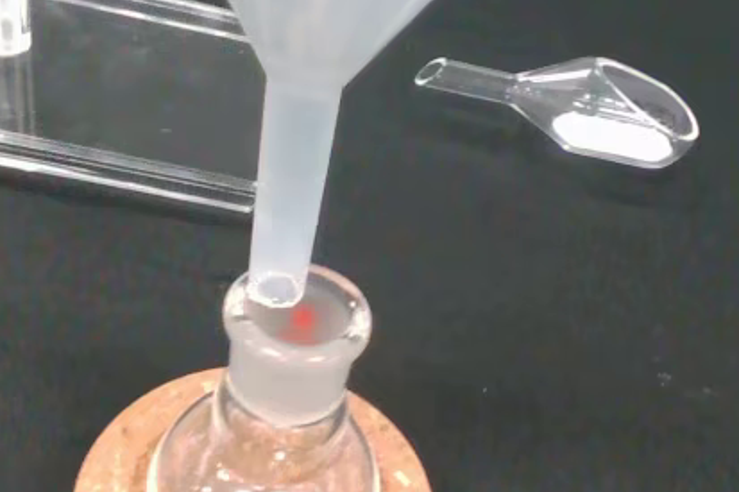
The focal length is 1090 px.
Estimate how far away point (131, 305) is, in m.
0.31
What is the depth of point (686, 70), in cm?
46.5
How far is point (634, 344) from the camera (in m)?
0.34
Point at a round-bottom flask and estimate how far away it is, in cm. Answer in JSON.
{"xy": [262, 489], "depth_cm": 21.8}
